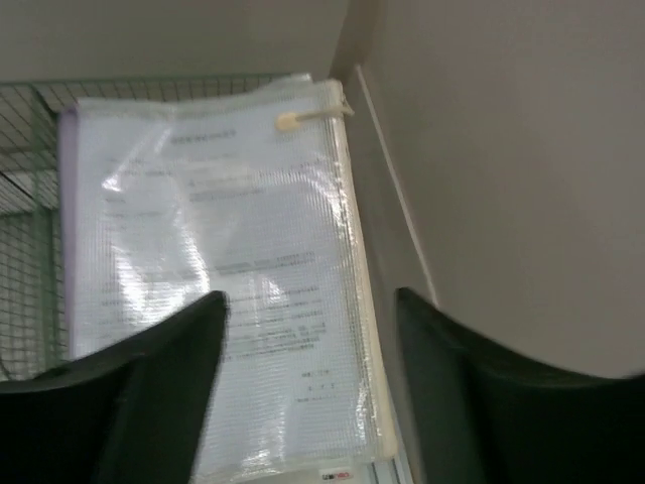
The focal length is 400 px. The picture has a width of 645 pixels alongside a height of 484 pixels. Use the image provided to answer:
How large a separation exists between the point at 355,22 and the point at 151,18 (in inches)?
9.11

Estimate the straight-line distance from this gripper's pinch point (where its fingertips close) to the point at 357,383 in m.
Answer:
0.192

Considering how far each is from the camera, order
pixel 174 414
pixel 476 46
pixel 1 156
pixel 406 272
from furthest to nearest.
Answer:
pixel 1 156 → pixel 406 272 → pixel 476 46 → pixel 174 414

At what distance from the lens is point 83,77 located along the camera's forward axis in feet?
1.525

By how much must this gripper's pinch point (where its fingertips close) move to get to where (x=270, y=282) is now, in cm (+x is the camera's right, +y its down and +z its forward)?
(-4.1, 1.3, 19.3)

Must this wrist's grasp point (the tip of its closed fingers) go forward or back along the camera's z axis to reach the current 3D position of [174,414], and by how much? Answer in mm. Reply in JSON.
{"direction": "back", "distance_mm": 52}

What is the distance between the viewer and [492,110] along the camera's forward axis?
29.5 cm

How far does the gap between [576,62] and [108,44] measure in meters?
0.456

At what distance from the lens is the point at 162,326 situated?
4.15 inches

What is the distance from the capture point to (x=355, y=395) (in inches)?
12.33

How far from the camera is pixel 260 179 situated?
14.21 inches

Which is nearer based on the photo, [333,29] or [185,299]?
[185,299]

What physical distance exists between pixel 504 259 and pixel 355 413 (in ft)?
0.550

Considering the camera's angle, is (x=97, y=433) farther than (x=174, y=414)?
No

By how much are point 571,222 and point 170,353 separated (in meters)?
0.248

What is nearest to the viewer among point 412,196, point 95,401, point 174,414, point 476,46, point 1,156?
point 95,401

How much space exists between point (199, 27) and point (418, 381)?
471 mm

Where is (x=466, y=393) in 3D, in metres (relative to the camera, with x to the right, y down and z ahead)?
(0.027, 0.028, 0.074)

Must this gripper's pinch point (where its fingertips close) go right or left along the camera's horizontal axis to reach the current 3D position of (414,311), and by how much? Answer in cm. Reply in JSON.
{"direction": "right", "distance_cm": 3.2}

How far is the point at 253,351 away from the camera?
0.327 metres

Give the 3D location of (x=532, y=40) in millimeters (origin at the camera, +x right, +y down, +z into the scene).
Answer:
(133, -130, 251)

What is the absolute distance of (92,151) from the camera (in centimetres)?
34.3

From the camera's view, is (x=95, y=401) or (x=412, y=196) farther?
(x=412, y=196)

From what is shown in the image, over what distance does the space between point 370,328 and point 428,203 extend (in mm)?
149

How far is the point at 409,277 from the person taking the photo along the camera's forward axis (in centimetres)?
46.7

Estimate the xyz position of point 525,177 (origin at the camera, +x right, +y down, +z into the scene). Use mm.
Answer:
(141, -47, 277)

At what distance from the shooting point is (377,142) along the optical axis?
487 mm
